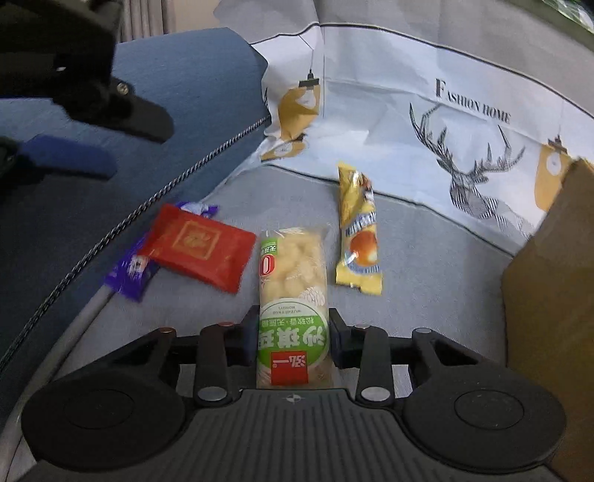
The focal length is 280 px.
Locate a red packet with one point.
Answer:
(200, 246)

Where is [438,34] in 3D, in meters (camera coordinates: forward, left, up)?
(0.258, -0.199, 0.297)

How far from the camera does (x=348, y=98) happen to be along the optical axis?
1.130 ft

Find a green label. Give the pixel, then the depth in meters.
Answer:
(293, 335), 0.119 meters

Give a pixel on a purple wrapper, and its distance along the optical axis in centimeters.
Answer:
(129, 272), 17.3 centimeters

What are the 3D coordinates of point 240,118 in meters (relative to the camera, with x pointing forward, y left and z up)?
(0.284, 0.060, 0.148)

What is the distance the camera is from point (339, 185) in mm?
261

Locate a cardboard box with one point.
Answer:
[549, 296]

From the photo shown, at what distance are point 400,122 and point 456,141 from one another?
0.084 metres

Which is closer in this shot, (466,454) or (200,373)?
(466,454)

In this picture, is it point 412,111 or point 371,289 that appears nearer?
point 371,289

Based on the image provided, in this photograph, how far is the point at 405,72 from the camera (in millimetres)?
296

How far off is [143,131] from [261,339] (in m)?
0.103

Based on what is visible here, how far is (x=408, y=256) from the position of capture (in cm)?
20.4

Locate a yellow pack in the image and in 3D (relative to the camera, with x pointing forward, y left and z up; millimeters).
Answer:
(358, 237), at (196, -46, 8)

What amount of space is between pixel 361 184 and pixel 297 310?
0.442 feet

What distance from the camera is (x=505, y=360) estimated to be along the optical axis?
0.469 feet

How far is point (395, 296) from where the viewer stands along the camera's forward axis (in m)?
0.180

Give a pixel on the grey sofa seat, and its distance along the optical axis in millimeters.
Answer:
[426, 266], 197 millimeters

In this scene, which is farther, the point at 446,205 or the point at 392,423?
the point at 446,205

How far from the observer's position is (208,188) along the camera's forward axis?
274 millimetres

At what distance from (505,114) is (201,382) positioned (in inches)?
17.63

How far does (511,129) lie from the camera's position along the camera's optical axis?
278mm
